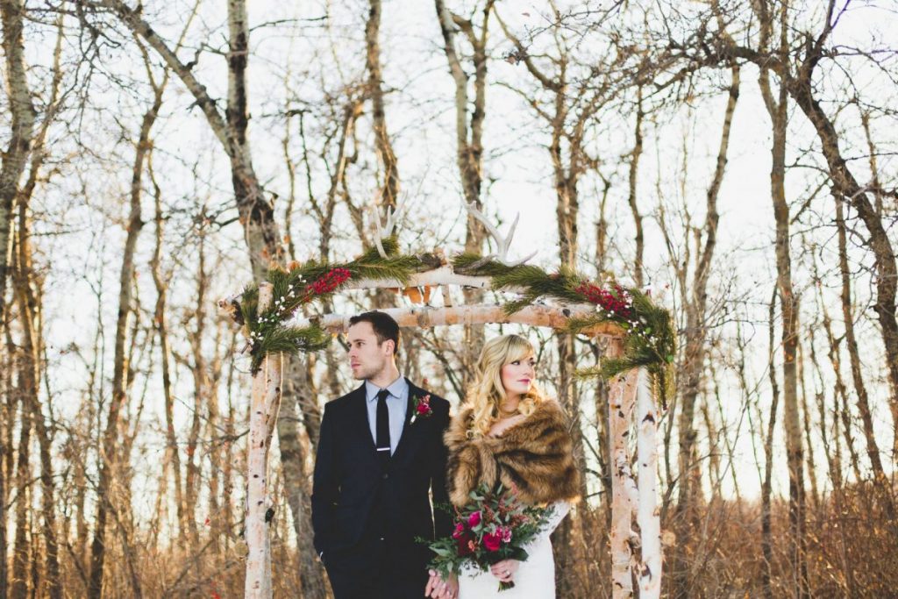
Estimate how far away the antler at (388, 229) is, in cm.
599.2
